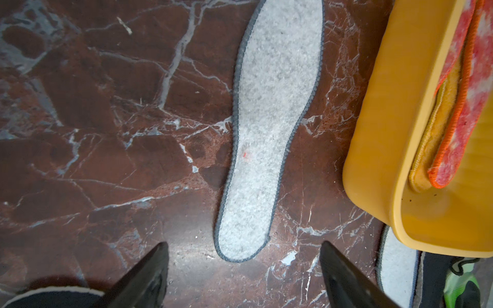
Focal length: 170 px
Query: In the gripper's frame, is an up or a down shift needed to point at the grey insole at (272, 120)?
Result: up
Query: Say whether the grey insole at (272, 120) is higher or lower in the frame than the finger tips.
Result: higher
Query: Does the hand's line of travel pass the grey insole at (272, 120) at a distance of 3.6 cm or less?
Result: no
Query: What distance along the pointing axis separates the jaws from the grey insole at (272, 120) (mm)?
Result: approx. 97 mm
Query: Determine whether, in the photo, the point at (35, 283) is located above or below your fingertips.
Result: below
